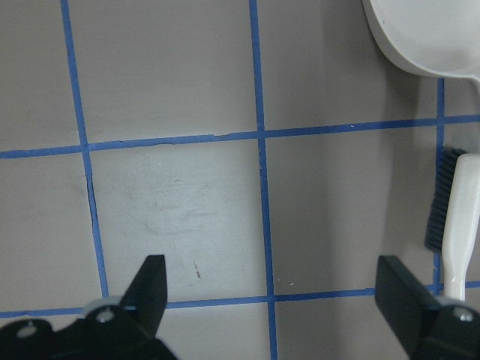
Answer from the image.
1. Sideways distance, fingertips to the brush handle, in centimeters? No need to be exact.
25cm to the right
2. Depth reading at the brush handle, in centimeters? No need to be exact.
42cm
